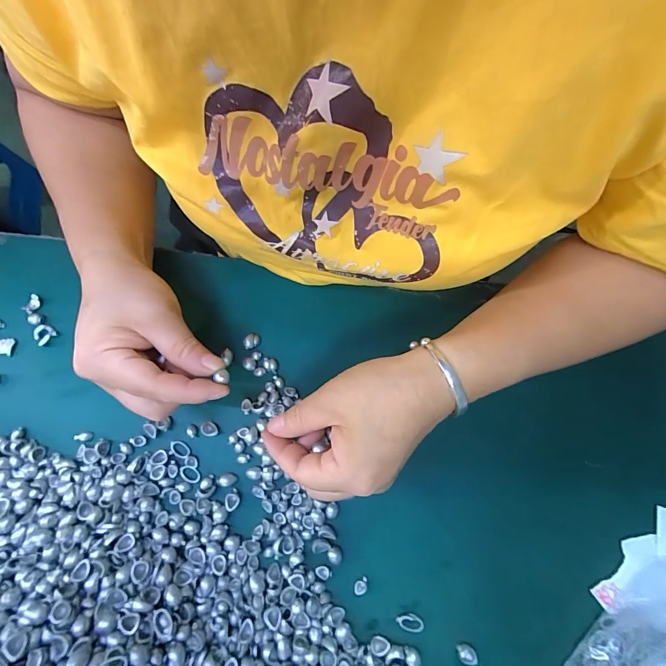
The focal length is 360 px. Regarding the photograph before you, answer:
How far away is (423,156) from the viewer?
16.9 cm

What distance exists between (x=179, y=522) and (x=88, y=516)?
61 mm

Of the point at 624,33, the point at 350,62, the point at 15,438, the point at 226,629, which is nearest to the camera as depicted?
the point at 624,33

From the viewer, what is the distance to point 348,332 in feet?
0.998

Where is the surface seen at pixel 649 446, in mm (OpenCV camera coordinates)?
(240, 86, 274)

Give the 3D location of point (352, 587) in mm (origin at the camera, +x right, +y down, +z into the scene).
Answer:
(13, 174, 246)

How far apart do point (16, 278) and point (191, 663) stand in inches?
12.70

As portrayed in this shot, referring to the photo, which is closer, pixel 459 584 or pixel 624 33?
pixel 624 33

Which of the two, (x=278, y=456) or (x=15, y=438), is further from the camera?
(x=15, y=438)

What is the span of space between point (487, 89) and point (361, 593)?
0.960 feet

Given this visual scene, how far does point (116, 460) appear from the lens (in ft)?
0.880

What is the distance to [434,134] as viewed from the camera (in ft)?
0.528

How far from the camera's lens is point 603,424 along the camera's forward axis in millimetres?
283

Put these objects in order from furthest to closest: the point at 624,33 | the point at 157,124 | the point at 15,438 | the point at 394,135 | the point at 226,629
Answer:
the point at 15,438, the point at 226,629, the point at 157,124, the point at 394,135, the point at 624,33

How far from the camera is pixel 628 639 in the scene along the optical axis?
230 millimetres

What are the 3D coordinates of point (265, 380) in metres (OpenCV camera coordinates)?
(-0.053, 0.038, 0.284)

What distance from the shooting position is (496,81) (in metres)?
0.137

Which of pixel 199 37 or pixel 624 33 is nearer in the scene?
pixel 624 33

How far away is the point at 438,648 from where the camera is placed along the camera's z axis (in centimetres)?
23.6

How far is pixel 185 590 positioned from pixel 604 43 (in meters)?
0.341

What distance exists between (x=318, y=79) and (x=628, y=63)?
11.7 centimetres

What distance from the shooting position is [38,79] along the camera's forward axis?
0.783ft

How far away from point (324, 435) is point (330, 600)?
0.114 meters
